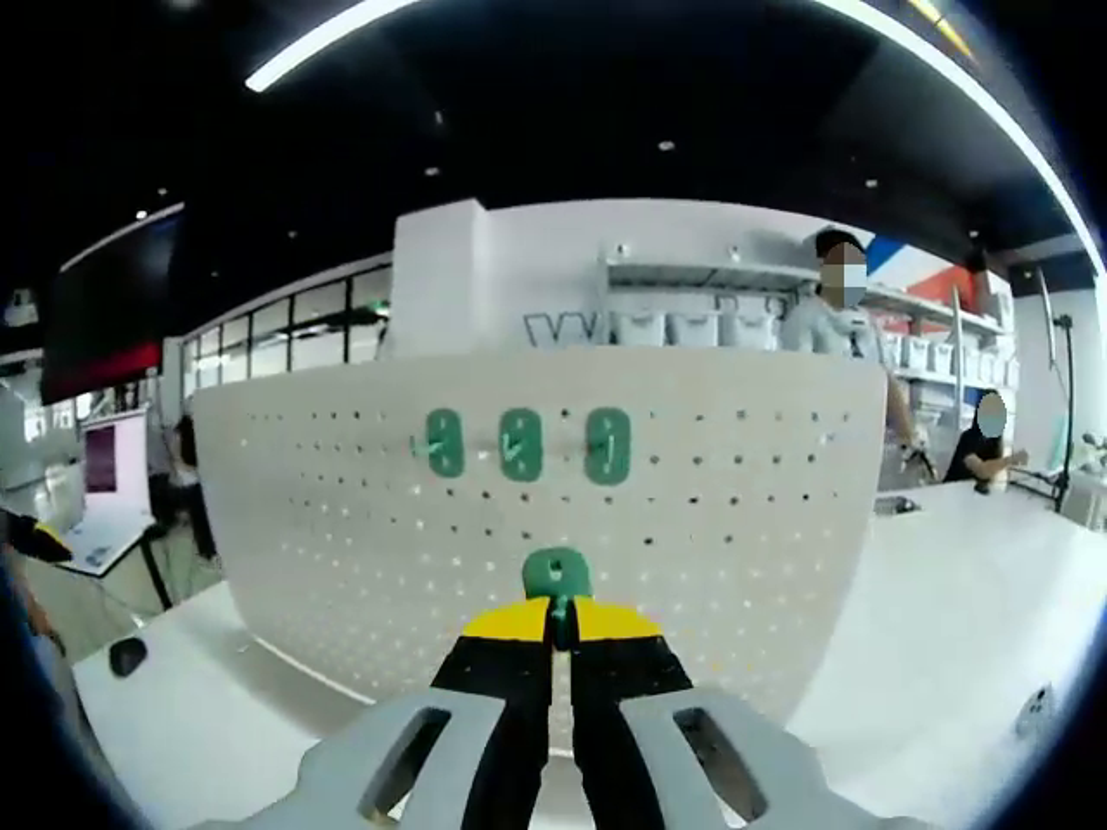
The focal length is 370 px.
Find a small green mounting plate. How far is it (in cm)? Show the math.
Position in the image: (521, 424)
Opposite edges: (521, 408), (521, 481)
Size in pixels = 481 - 408 = 73 px
Physical size ~ 4.5 cm
Distance = focal length * physical size / size in pixels = 370 * 4.5 / 73 = 22.8 cm
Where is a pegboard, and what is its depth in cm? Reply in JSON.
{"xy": [364, 557], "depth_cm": 25.9}
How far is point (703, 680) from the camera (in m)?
0.223
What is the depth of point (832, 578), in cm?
19.7
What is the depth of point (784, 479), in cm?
19.7
